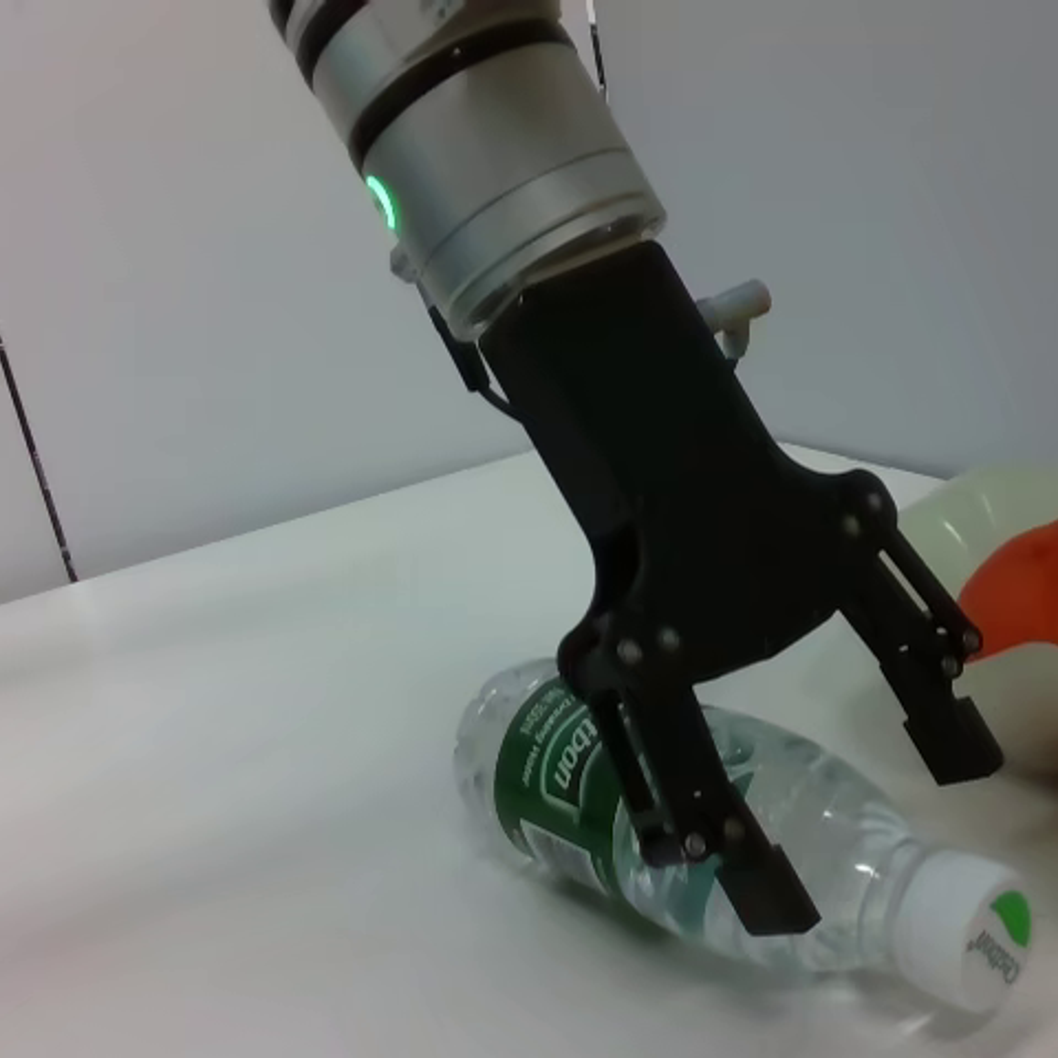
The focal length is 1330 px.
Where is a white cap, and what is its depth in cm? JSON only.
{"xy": [964, 913], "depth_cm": 28.8}
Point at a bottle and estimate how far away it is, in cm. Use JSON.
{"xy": [920, 913], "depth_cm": 29.4}
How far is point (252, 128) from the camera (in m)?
0.80
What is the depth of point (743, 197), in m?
0.79
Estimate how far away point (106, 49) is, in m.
0.76
